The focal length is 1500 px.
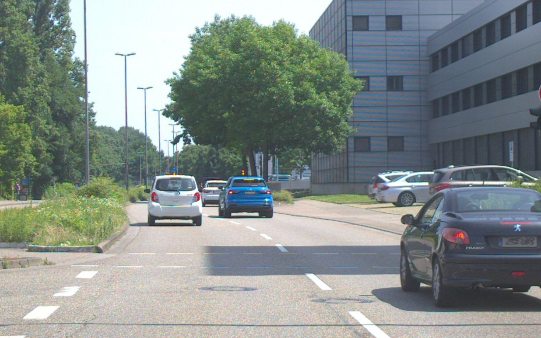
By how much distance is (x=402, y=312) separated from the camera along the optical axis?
16.7 metres

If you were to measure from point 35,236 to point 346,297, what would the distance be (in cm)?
1491

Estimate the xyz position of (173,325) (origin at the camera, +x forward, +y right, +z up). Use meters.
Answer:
(15.16, -0.98, -1.57)

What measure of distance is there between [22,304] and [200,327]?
3.42 meters

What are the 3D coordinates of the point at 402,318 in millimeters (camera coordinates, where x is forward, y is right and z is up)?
(16099, 1420, -1589)

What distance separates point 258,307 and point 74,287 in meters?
3.59

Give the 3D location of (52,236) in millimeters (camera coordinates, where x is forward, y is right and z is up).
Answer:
(30141, -4396, -1350)

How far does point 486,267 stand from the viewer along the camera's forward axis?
15.8m

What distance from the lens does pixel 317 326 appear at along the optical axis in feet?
49.7

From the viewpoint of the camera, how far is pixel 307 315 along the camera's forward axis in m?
16.3

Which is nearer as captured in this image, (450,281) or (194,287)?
(450,281)

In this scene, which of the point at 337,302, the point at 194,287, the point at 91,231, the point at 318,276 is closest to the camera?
the point at 337,302

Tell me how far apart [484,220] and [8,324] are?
5145mm

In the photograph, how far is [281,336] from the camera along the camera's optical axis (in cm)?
1420

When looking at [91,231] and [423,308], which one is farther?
[91,231]

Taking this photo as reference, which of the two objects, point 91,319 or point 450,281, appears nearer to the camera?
point 91,319

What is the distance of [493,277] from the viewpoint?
621 inches

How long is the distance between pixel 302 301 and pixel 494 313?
2.66m

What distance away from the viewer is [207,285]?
68.0 feet

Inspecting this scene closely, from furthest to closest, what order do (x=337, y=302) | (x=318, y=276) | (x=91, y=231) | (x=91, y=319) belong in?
1. (x=91, y=231)
2. (x=318, y=276)
3. (x=337, y=302)
4. (x=91, y=319)

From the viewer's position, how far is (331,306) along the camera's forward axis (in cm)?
1739

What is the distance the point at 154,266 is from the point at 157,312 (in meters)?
8.42

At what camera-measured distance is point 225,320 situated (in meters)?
15.7
